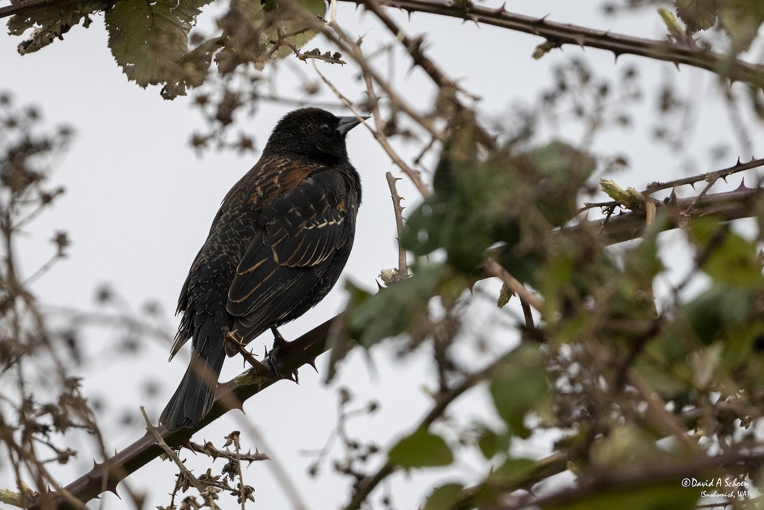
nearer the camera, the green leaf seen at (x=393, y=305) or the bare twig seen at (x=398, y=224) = green leaf
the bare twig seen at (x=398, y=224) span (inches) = 2.6
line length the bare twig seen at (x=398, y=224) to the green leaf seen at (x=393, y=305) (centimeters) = 19.8
